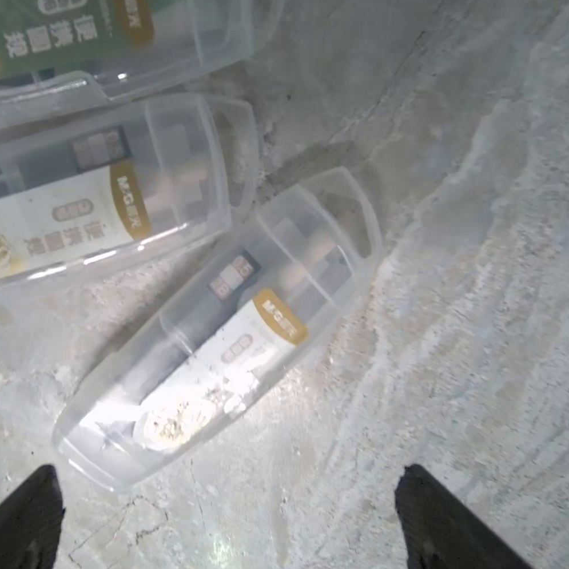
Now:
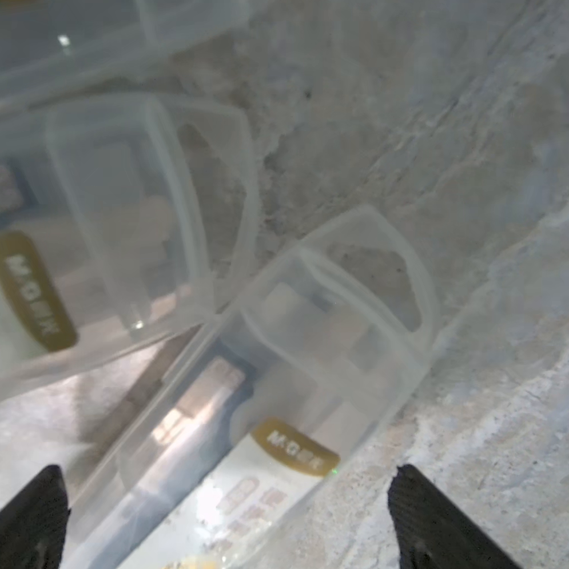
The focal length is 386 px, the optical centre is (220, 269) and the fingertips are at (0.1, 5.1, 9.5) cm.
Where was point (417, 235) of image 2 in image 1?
[364, 187]
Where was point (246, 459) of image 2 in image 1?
[246, 319]
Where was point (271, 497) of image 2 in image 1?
[260, 354]
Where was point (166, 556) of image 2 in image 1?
[180, 395]
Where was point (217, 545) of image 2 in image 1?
[217, 391]
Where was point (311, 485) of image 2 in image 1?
[288, 350]
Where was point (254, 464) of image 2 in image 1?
[251, 324]
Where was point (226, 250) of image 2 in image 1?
[238, 194]
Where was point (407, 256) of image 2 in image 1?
[362, 201]
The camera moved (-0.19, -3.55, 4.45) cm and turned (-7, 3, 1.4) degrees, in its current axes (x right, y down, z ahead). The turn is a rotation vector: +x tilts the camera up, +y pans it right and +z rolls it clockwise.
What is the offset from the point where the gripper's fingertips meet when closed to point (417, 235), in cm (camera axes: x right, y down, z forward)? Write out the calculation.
In image 1: (364, 187)
Lens distortion: small
Without the rotation = (364, 187) rotated by (7, -3, -1.4) degrees = (343, 135)
Parallax in y = 135 − 235 = -100 px
Pixels from centre = 135 − 269 = -134 px
Depth = (focal length × move down − pixels from centre × move ahead) ÷ parallax = (386 × (-3.55) − (-134) × 4.45) ÷ (-100) = (-1370.3 − (-596.3)) ÷ (-100) = -774 ÷ (-100) = 7.7 cm
Right of the camera = (x − centre x) × depth ÷ focal length = (417 − 220) × 7.7 ÷ 386 = 3.9 cm
Down from the camera = (y − centre y) × depth ÷ focal length = (235 − 269) × 7.7 ÷ 386 = -0.7 cm
Offset = (right, down, depth) − fingertips = (3.9, -0.7, 7.7) − (0.1, 5.1, 9.5) = (3.8, -5.8, -1.8) cm
Is that point where the fingertips would close? no
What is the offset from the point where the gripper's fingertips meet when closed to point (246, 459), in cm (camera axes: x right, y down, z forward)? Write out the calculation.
In image 1: (246, 319)
Lens distortion: small
Without the rotation = (246, 319) rotated by (7, -3, -1.4) degrees = (226, 271)
Parallax in y = 271 − 459 = -188 px
Pixels from centre = 271 − 269 = 2 px
Depth = (focal length × move down − pixels from centre × move ahead) ÷ parallax = (386 × (-3.55) − 2 × 4.45) ÷ (-188) = (-1370.3 − 8.9) ÷ (-188) = -1379.2 ÷ (-188) = 7.3 cm
Right of the camera ≈ 0.5 cm
Down from the camera ≈ 3.4 cm
Offset = (right, down, depth) − fingertips = (0.5, 3.4, 7.3) − (0.1, 5.1, 9.5) = (0.4, -1.7, -2.2) cm
Is that point where the fingertips would close? no
